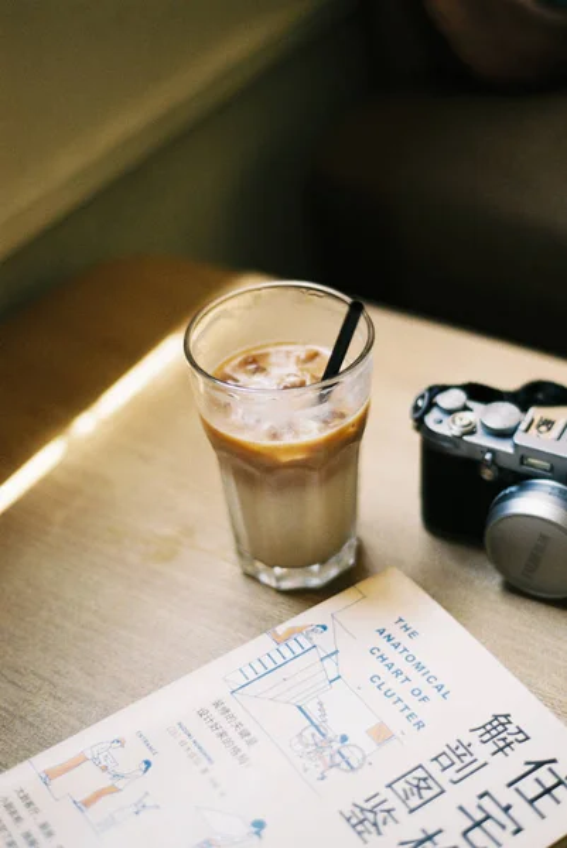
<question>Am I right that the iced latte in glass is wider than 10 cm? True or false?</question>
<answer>False</answer>
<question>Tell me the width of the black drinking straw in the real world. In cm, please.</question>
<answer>0.6 cm</answer>
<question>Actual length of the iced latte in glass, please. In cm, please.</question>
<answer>14.2 cm</answer>
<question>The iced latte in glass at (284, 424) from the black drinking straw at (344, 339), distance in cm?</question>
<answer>4.7 cm</answer>
